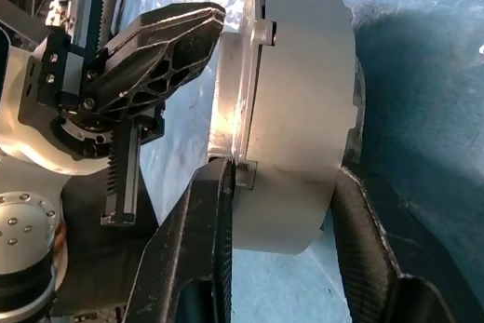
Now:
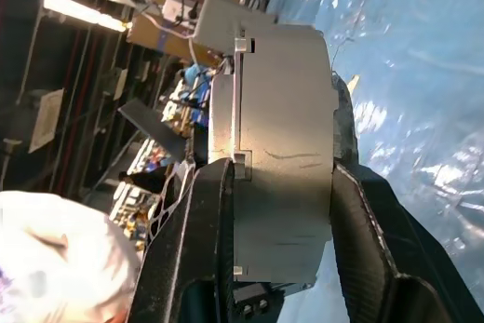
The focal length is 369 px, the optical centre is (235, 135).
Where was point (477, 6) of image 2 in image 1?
out of view
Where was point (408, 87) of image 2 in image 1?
out of view
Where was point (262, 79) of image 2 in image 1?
moved
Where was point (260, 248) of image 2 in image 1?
moved
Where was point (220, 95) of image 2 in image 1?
moved
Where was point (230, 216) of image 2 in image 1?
on the gripper
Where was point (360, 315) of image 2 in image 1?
on the gripper
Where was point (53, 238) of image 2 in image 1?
out of view
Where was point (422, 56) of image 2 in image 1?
out of view
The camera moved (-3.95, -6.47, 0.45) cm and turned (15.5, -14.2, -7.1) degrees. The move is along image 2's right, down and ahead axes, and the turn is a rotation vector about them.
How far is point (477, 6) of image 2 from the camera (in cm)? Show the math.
Same point in image 1: out of view, so can't triangulate
Depth ~ 23.3 cm
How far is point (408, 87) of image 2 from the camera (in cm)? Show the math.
Same point in image 1: out of view, so can't triangulate
Depth ~ 27.9 cm
